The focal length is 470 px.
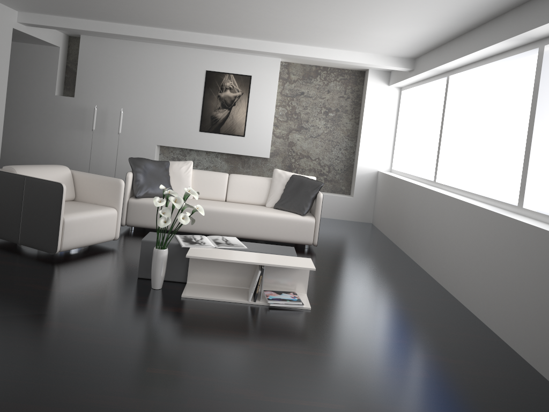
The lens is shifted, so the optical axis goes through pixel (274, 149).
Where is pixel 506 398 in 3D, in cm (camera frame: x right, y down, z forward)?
(126, 135, 256)

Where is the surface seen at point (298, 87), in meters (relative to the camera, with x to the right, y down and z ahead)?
(0.41, -1.05, 7.97)

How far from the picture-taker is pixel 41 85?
765 cm

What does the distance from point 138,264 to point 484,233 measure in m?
2.95

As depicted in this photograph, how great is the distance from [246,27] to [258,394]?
424 centimetres

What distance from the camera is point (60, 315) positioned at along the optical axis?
2945mm

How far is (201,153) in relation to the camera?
315 inches

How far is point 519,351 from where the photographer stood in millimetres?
3165

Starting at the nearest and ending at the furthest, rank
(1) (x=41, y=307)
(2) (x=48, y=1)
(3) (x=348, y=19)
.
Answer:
(1) (x=41, y=307)
(3) (x=348, y=19)
(2) (x=48, y=1)

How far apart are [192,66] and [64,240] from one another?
4.23 metres

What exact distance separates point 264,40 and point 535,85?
352 centimetres

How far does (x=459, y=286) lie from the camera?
13.8 feet

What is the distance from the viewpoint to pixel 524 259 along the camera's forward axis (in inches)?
127

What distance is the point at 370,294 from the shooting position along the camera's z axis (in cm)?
408

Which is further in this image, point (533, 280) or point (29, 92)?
point (29, 92)

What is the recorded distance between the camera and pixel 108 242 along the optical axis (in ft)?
15.6

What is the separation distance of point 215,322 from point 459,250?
7.83ft

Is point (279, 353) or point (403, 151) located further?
point (403, 151)

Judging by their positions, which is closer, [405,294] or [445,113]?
[405,294]

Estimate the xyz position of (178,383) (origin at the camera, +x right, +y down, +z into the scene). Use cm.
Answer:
(-47, 116, 234)

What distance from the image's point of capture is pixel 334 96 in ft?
26.2

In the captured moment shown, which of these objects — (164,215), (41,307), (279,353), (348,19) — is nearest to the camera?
(279,353)

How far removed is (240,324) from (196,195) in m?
1.00
